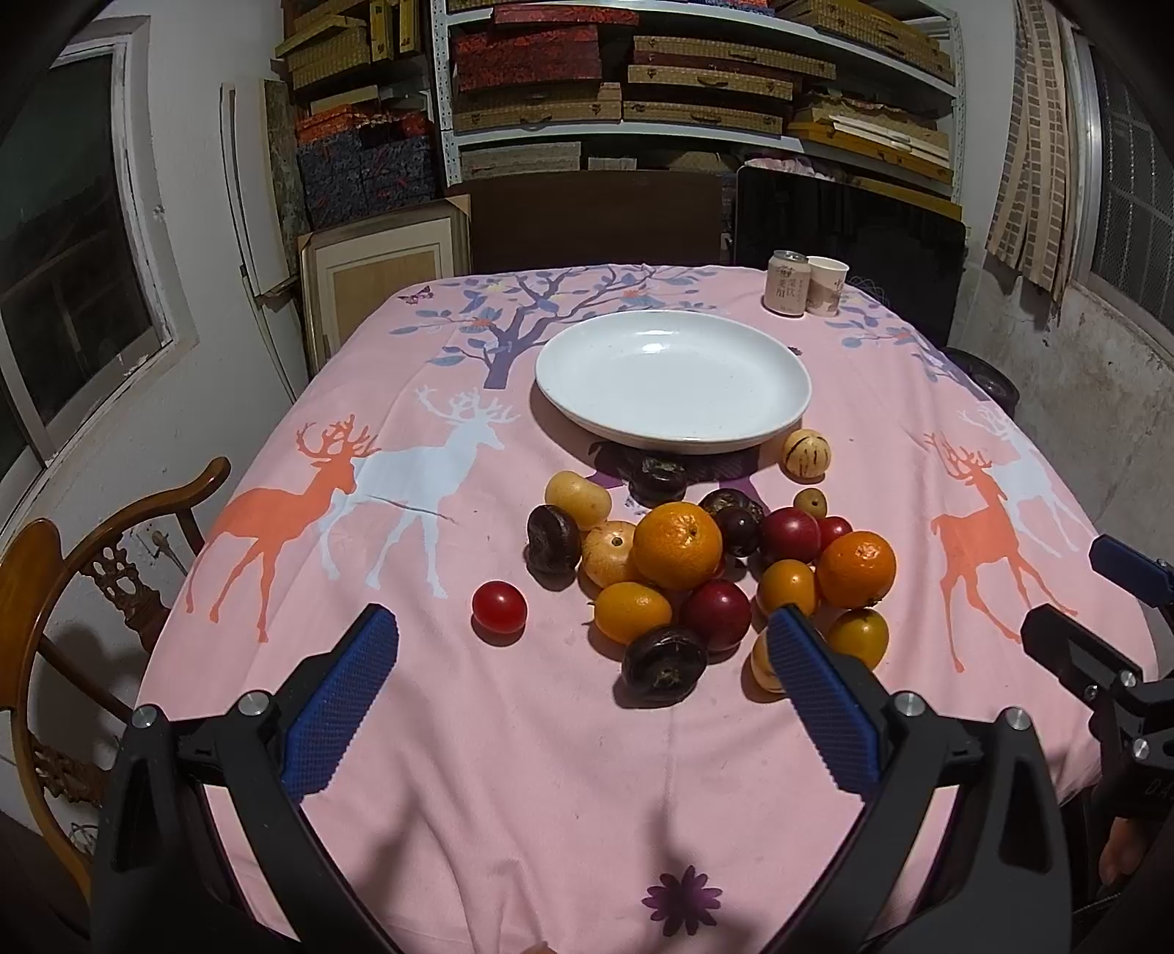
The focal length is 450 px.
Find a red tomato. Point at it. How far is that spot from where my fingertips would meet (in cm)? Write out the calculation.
Where the fingertips would meet: at (579, 601), depth ≈ 13.1 cm
Red tomato: at (500, 606), depth ≈ 23.3 cm
Ahead = object depth - fingertip depth = 23.3 - 13.1 = 10.2 cm
Right of the fingertips ≈ -4.3 cm
Down from the fingertips ≈ 3.1 cm
Distance = sqrt(ahead^2 + right^2 + down^2) = sqrt(10.2^2 + (-4.3)^2 + 3.1^2) = 11.5 cm
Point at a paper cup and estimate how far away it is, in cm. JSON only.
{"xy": [826, 287], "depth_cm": 55.5}
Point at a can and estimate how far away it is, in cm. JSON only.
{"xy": [787, 285], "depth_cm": 55.2}
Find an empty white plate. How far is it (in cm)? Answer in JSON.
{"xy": [573, 382], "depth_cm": 42.1}
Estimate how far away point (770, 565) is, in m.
0.254
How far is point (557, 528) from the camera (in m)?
0.257
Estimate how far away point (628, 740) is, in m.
0.193
